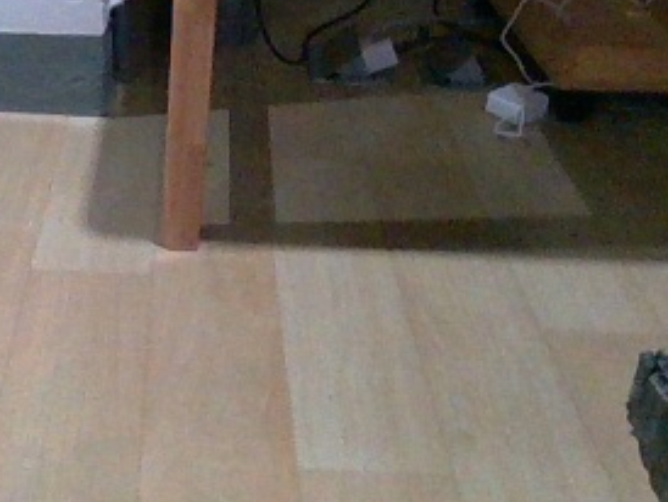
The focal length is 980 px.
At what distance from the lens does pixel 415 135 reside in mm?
1235

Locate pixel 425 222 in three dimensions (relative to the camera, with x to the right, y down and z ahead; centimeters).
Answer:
(9.4, -3.2, 107.9)

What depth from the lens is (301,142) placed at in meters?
1.183

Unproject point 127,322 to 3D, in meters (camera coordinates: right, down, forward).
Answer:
(-0.189, 0.066, 0.884)

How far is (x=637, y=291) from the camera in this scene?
103.2 cm

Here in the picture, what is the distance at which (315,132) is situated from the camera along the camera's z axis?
3.949 ft

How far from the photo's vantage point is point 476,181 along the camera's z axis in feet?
3.812

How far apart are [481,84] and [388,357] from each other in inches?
23.15

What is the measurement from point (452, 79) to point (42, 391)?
2.518 ft

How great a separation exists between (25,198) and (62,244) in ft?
0.292

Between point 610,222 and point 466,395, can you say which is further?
point 610,222

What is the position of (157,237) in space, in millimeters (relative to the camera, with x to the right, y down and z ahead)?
(-182, -14, 991)

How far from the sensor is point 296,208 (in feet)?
3.515

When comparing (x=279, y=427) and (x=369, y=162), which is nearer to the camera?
(x=279, y=427)

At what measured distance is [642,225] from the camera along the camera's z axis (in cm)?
113.0

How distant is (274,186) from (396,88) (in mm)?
310

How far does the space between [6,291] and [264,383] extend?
10.33 inches

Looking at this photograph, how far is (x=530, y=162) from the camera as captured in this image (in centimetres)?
121.4

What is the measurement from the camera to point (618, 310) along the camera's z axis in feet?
3.287

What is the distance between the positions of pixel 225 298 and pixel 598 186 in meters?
0.490
